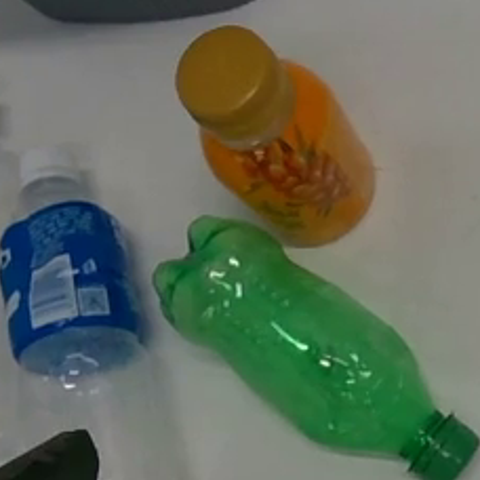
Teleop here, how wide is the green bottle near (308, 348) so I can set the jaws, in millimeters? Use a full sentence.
In reality, the green bottle near (308, 348) is 58 mm wide.
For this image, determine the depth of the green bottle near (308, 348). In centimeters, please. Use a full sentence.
Measured from the camera, the green bottle near (308, 348) is 35.8 cm away.
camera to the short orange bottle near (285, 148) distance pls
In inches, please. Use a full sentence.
The distance from the camera to the short orange bottle near (285, 148) is 12.3 in.
